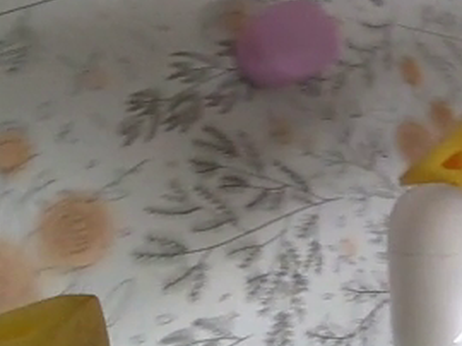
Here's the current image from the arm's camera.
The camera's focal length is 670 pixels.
Q: Measure the pink case at [284, 41] to the white case at [438, 283], straight line. Round it. Say it as you would aloud.
A: eight inches
Q: With the gripper opened to 0.8 inches, will the pink case at [284, 41] fit between the fingers?
A: nope
Q: How far back from the lens is the white case at [438, 283]? Round it. Say it as you would aloud.
A: five inches
